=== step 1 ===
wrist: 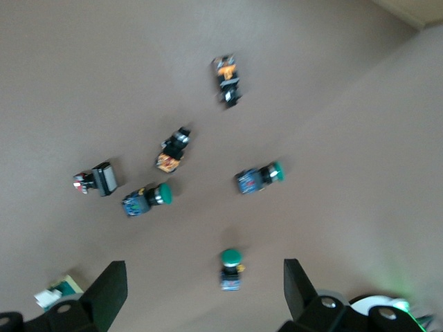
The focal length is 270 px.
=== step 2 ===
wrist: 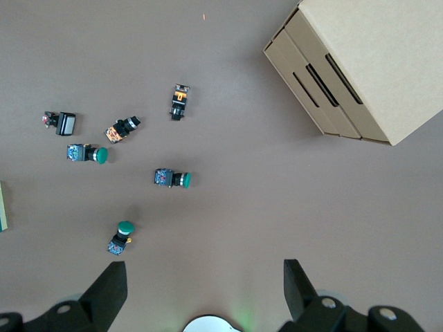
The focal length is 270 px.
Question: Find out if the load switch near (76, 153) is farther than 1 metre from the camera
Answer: No

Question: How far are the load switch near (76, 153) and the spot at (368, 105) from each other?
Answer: The spot at (368, 105) lies at a distance from the load switch near (76, 153) of about 0.576 metres.

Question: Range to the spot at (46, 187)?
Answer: The distance between the lens and the spot at (46, 187) is 0.632 metres.

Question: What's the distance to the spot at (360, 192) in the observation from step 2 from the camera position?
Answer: The spot at (360, 192) in the observation from step 2 is at a depth of 0.672 metres.

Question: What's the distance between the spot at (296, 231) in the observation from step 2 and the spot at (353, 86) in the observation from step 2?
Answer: Between the spot at (296, 231) in the observation from step 2 and the spot at (353, 86) in the observation from step 2, the distance is 0.417 metres.

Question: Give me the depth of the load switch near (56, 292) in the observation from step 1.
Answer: The load switch near (56, 292) in the observation from step 1 is at a depth of 0.463 metres.

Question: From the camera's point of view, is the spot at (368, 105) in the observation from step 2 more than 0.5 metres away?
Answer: No

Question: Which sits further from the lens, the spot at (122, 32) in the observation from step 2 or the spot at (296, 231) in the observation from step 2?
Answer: As for the spot at (296, 231) in the observation from step 2 and the spot at (122, 32) in the observation from step 2, the farther away is the spot at (296, 231) in the observation from step 2.

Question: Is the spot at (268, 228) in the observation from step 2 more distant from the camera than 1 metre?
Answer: No

